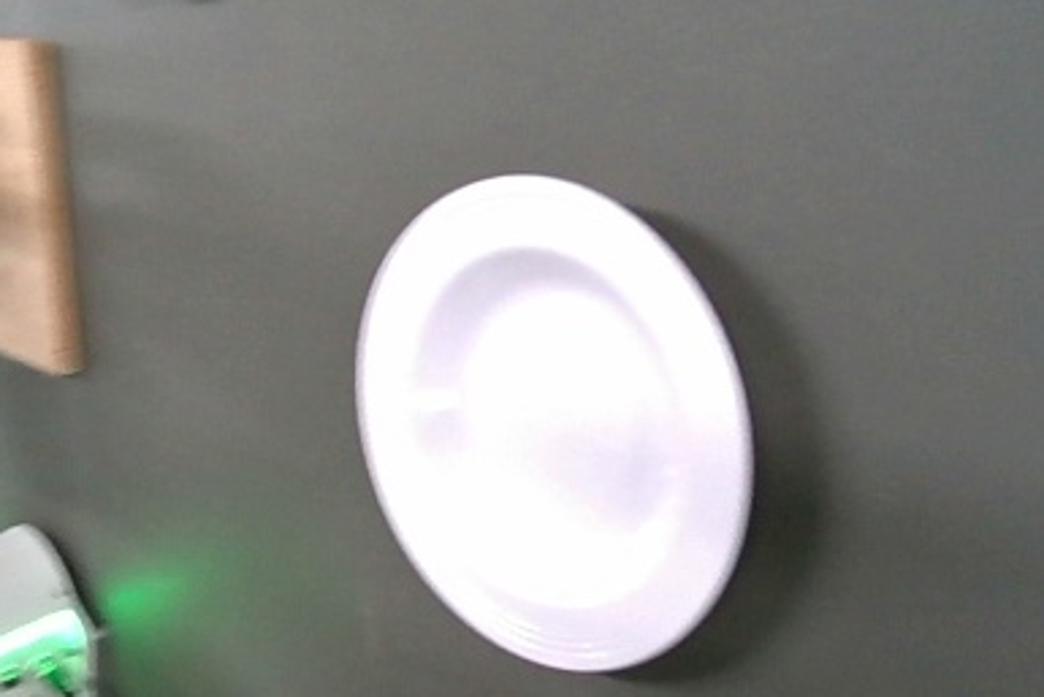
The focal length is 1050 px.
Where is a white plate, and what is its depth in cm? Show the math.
Position in the image: (551, 408)
Edges: (475, 186), (634, 662)
Apparent size = √((634 - 475)² + (662 - 186)²) = 502 px
Real size ≈ 21.2 cm
Depth = focal length × real size / apparent size = 1050 × 21.2 / 502 = 44.3 cm
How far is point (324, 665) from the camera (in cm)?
66.2
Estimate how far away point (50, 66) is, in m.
0.72
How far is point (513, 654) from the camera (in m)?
0.54
